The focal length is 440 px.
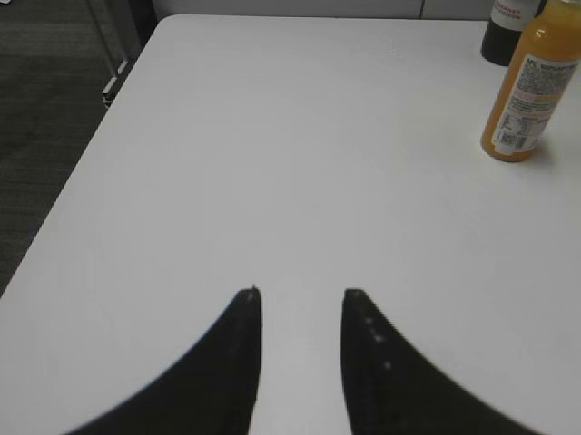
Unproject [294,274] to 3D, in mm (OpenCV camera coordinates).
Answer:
(1, 63, 404)

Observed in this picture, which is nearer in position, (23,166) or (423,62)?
(423,62)

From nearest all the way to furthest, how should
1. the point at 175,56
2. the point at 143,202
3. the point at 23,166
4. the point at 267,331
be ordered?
1. the point at 267,331
2. the point at 143,202
3. the point at 175,56
4. the point at 23,166

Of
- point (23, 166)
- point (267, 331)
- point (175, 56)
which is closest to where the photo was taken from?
point (267, 331)

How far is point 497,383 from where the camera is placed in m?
0.331

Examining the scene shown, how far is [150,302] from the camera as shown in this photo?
15.53 inches

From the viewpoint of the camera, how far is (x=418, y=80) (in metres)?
0.582

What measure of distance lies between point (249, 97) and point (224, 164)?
0.416 ft

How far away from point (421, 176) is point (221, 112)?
262 millimetres

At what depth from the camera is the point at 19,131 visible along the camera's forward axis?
63.88 inches

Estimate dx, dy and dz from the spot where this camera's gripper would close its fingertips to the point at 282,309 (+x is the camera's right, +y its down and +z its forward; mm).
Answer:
(-11, 57, 261)

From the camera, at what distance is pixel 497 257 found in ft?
1.314

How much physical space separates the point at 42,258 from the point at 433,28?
592 mm

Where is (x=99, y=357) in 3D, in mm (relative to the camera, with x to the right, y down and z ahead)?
(-157, 124, 364)

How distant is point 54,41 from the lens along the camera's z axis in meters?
2.034

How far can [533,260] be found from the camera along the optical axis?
15.59 inches

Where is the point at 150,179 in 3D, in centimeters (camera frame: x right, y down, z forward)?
(-15.9, -2.8, 49.6)

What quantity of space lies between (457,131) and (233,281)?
306 mm

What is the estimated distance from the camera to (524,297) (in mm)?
374

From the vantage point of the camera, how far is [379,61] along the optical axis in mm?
617

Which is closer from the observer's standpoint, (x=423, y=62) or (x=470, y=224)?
(x=470, y=224)

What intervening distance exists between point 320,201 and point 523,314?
0.677 ft

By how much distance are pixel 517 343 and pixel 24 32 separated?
8.068 ft

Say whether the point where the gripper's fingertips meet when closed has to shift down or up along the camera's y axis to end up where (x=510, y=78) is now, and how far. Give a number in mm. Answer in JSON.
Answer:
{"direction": "up", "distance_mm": 155}

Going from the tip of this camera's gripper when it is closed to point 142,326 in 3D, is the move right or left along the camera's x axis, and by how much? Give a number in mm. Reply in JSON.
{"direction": "left", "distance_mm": 130}

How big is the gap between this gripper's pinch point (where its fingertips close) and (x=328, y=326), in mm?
259
